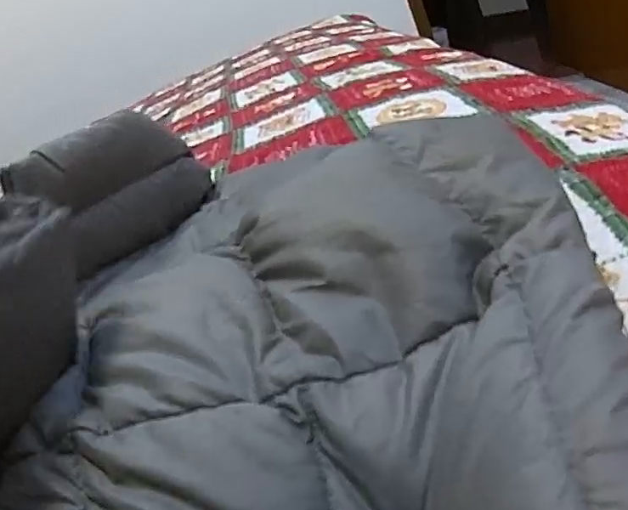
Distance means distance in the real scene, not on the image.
How far would I have to move to get from the spot at pixel [269, 444] to the spot at pixel [409, 357] in a straight line?
4.1 cm.
camera distance: the spot at pixel [19, 127] less than the spot at pixel [417, 427]? True or false?
False.
Between the spot at pixel [445, 146] and the spot at pixel [19, 127], what's the distance?
224.1 cm.
How far is the spot at pixel [269, 444] from where the picture was taken?
12.0 cm.
What's the distance to the spot at pixel [287, 50] from the camera position?
87.5 cm.
What's the camera's distance to the spot at pixel [537, 257]?
13.2 cm.
I want to know how far the spot at pixel [409, 357] is from the camera.
12.6 cm.
